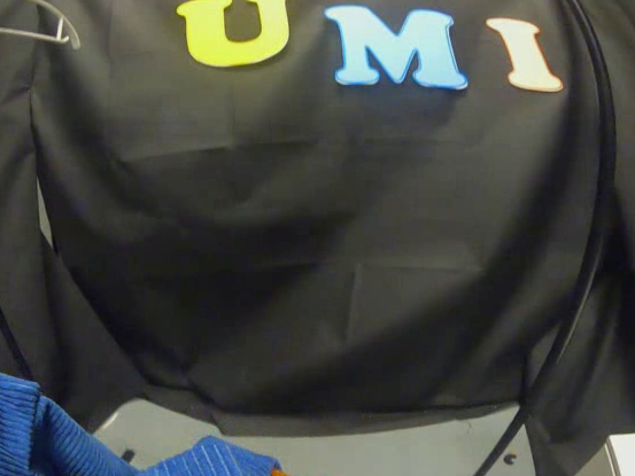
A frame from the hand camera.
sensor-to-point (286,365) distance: 99 centimeters
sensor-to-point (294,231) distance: 89 centimeters
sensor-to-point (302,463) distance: 91 centimeters
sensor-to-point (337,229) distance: 89 centimeters
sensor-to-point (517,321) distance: 94 centimeters
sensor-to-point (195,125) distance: 82 centimeters
